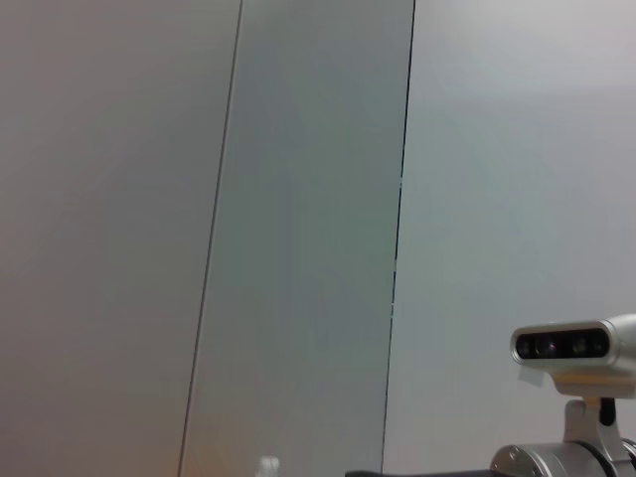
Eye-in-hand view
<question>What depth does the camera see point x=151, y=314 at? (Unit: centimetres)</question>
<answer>Looks like 50.6 cm.</answer>
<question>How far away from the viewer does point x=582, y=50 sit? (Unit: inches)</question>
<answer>It's about 33.9 in away.</answer>
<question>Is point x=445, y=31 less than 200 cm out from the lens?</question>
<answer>yep</answer>
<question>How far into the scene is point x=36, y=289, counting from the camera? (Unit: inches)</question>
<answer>Roughly 16.6 in.</answer>
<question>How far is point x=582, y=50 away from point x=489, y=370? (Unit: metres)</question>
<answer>Close to 0.467 m.</answer>
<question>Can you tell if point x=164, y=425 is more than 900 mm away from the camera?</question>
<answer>nope</answer>
